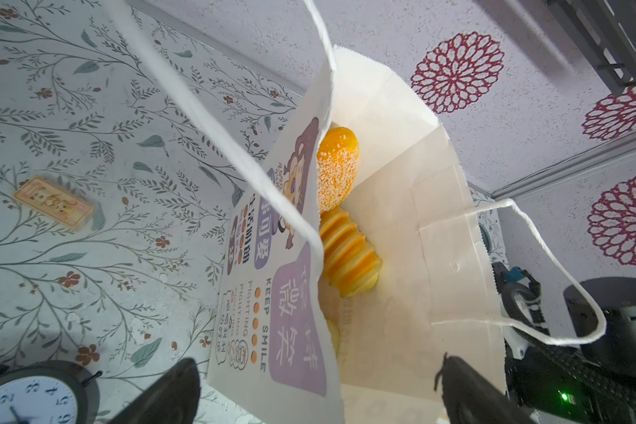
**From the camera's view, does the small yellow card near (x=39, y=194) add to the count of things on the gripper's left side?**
Yes

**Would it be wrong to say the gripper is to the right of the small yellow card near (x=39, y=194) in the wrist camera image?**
No

